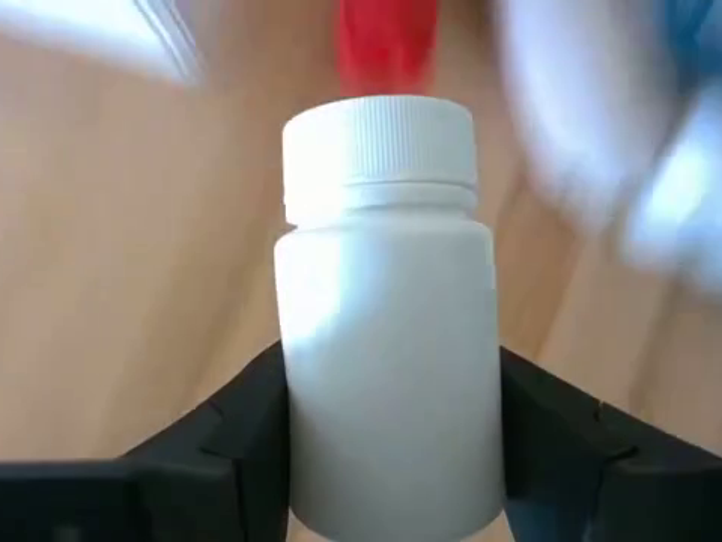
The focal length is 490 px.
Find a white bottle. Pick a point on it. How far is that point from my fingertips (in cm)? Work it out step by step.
Where the fingertips would meet: pixel (389, 361), depth ≈ 11.0 cm
White bottle: pixel (385, 256), depth ≈ 7.4 cm
Forward = object depth − fingertip depth = 7.4 − 11.0 = -3.6 cm
Right of the fingertips ≈ -0.4 cm
Down from the fingertips ≈ -2.2 cm
Straight-line distance = √(forward² + right² + down²) = √((-3.6)² + (-0.4)² + (-2.2)²) = 4.2 cm
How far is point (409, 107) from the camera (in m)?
0.078
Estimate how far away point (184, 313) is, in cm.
23.0
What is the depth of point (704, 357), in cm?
23.7
